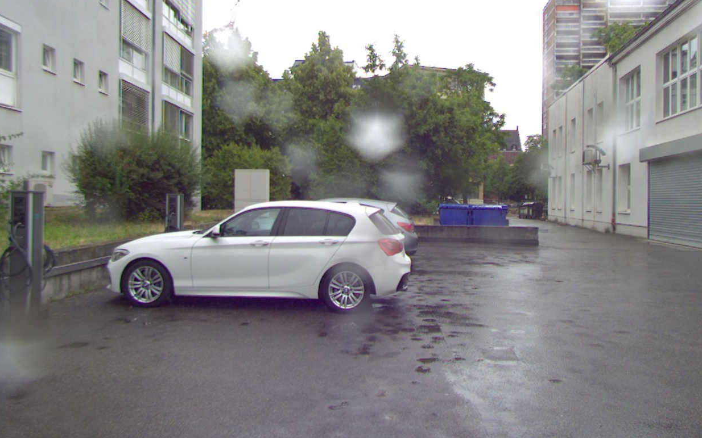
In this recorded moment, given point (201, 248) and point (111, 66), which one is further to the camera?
point (111, 66)

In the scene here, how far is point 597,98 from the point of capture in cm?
3071

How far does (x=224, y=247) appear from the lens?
758cm

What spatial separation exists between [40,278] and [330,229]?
3809mm

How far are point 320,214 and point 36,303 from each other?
3785 mm

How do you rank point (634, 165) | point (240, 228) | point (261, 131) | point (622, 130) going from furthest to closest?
point (261, 131)
point (622, 130)
point (634, 165)
point (240, 228)

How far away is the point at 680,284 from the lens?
33.1 ft

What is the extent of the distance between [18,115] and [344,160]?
14.1m

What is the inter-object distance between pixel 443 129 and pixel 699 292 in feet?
60.5

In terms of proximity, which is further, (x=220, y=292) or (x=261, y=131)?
(x=261, y=131)

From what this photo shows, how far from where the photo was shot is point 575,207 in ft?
117

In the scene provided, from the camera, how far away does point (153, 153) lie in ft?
45.6

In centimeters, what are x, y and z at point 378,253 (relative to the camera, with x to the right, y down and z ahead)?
(36, 43, 747)

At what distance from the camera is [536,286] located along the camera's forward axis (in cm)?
994

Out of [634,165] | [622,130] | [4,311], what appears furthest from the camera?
[622,130]

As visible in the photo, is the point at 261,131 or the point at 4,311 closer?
the point at 4,311

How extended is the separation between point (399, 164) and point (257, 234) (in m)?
19.5

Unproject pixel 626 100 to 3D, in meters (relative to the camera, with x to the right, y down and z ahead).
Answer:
(13.56, -5.61, 27.05)

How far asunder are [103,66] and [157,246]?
15.6m

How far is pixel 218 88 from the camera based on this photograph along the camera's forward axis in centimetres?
3985

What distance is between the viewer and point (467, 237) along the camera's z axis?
1767cm

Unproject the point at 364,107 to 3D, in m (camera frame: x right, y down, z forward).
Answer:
(0.71, -5.39, 28.27)

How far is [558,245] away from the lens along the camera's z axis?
18.6 metres
